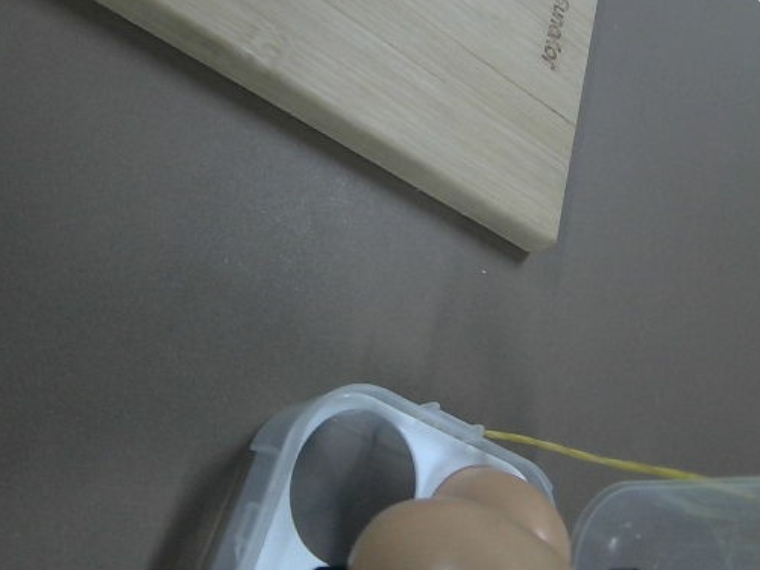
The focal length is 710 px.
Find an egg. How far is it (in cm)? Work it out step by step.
Pixel: (499, 490)
Endpoints: (452, 474), (566, 531)
Apparent size = sqrt((566 - 452)^2 + (531 - 474)^2) = 127 px
True size: about 3.7 cm
Distance = focal length * true size / apparent size = 710 * 3.7 / 127 = 20.7 cm
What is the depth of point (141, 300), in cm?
21.3
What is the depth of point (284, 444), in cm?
19.3
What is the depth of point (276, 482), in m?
0.187
